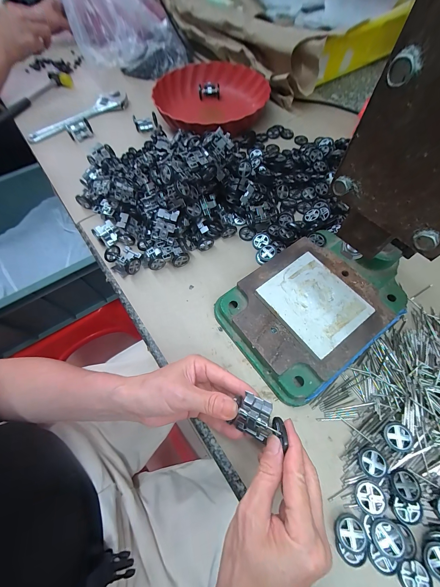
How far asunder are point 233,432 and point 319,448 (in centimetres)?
10.4

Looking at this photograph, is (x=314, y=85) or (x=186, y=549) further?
(x=314, y=85)

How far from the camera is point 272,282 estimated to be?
0.965 feet

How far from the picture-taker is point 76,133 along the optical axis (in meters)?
0.506

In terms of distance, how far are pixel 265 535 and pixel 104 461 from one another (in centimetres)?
28.6

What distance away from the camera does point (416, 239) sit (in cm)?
13.1

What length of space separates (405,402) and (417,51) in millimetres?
312

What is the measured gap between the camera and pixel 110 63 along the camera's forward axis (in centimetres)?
63.7

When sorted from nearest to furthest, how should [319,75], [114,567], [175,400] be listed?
[175,400]
[114,567]
[319,75]

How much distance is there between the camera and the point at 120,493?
35.3cm

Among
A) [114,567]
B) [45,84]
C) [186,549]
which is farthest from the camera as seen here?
[45,84]

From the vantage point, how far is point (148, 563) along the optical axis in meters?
0.322

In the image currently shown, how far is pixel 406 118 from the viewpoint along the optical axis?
0.349ft

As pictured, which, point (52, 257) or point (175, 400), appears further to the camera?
point (52, 257)

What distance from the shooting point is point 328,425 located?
271 mm

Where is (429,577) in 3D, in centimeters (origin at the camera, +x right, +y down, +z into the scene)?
(19.0, 25.7, 21.4)

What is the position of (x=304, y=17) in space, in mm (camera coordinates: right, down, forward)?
(222, -727, 623)

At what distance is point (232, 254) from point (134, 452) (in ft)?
1.302

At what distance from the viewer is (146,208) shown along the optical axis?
1.272ft

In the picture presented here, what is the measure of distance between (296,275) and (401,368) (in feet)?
0.549

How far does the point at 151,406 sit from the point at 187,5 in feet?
3.316

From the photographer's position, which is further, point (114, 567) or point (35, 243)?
point (35, 243)

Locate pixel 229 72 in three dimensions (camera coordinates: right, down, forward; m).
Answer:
(0.023, -0.512, 0.548)
